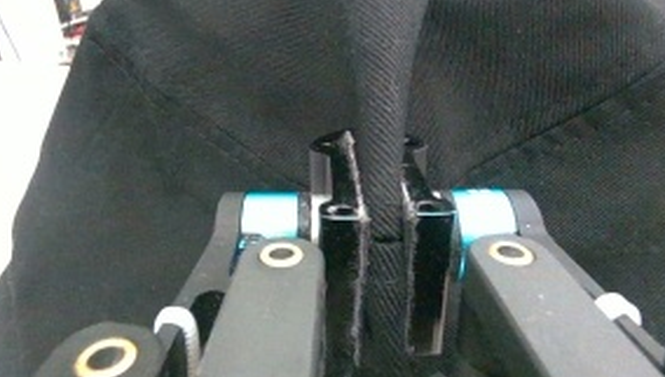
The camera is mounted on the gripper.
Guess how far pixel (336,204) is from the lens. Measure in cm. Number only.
8.8
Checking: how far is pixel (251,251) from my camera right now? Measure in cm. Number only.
7.4
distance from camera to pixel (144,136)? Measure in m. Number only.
0.152
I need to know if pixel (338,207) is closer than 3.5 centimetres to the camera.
No
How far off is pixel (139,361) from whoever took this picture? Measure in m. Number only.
0.055
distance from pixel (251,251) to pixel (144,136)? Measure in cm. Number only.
9.4
